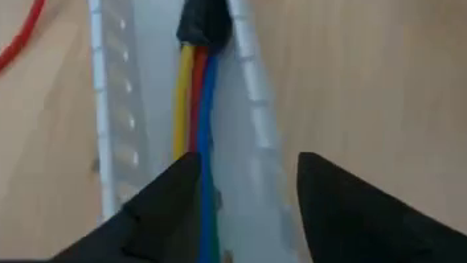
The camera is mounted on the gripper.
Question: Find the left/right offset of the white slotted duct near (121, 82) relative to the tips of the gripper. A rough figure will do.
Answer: left 0.05 m

